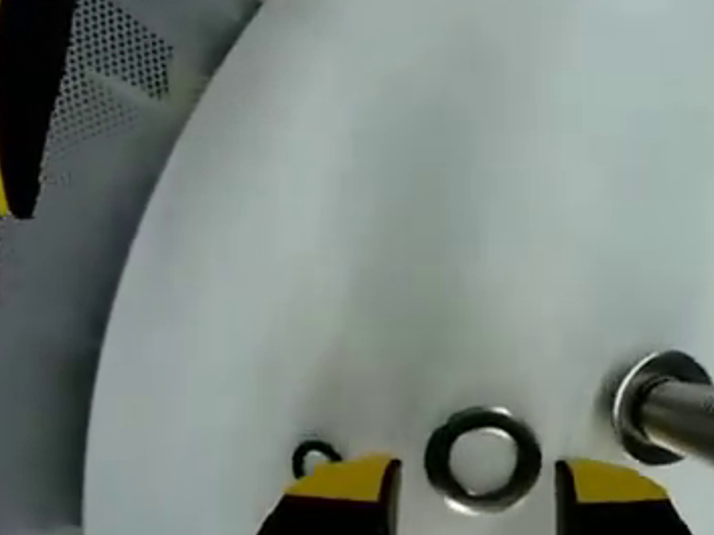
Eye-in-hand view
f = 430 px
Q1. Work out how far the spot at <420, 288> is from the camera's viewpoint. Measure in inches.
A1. About 5.3 inches.

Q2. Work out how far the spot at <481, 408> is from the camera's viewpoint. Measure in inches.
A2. About 4.9 inches.

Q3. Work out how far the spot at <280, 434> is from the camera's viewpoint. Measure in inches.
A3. About 5.5 inches.

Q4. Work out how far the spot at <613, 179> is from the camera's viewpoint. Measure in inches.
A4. About 4.9 inches.

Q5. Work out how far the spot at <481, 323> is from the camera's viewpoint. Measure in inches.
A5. About 5.1 inches.

